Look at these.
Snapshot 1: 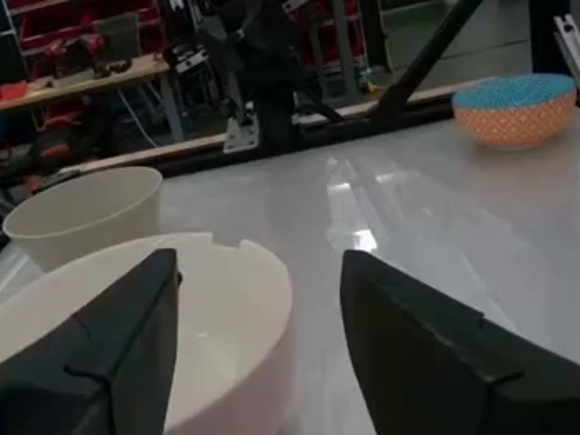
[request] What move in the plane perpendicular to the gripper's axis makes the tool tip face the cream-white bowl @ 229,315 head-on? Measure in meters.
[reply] left: 0.008 m and down: 0.142 m
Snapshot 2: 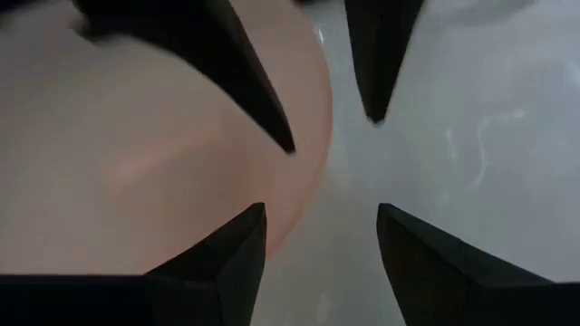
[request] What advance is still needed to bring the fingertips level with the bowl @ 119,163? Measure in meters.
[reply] 0.104 m
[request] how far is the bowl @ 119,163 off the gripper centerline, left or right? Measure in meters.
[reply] left: 0.137 m
